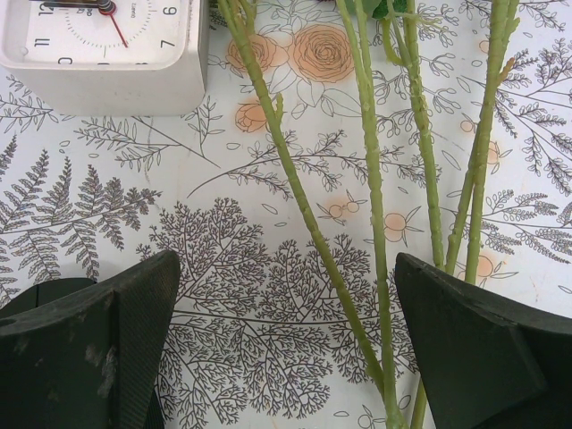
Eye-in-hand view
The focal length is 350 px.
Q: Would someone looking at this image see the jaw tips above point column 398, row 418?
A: yes
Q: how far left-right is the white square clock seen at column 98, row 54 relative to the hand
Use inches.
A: 3.4 in to the left
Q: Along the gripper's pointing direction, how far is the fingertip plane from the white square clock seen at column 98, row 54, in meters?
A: 0.074 m
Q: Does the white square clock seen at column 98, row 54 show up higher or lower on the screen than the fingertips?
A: higher
